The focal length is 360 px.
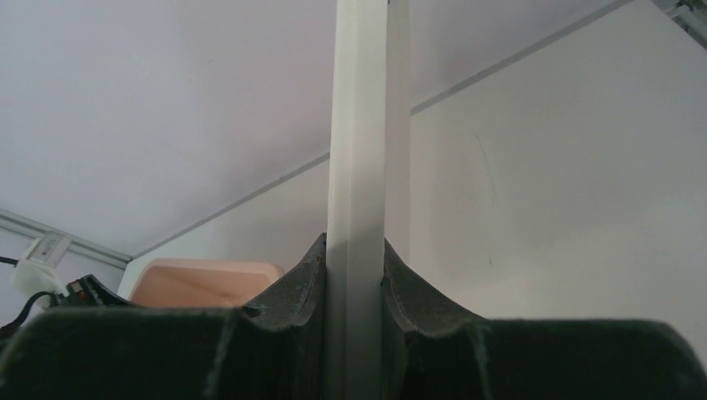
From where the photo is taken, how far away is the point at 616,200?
0.321 m

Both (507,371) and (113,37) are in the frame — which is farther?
(113,37)

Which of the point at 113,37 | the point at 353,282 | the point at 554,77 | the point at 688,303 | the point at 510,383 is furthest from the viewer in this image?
the point at 113,37

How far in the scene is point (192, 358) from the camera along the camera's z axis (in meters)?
0.032

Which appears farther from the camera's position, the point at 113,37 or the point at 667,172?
the point at 113,37

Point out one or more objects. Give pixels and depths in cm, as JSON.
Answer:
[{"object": "lid", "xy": [359, 124], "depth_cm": 10.6}]

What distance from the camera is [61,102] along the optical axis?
0.538m

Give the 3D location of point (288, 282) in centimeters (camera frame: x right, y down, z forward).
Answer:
(-1.8, 2.1, 9.4)

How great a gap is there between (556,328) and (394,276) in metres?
0.066

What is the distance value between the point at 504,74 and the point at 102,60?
543 mm

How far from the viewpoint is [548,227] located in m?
0.345

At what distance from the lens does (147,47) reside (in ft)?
1.554

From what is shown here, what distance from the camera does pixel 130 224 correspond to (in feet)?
2.662

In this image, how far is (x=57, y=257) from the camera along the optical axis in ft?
1.188

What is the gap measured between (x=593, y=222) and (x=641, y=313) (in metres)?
0.084

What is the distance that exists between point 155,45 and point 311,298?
1.696 feet

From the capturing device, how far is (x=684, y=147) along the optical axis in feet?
1.018

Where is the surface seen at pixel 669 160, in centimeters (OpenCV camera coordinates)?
(27.4, -3.5, 31.2)
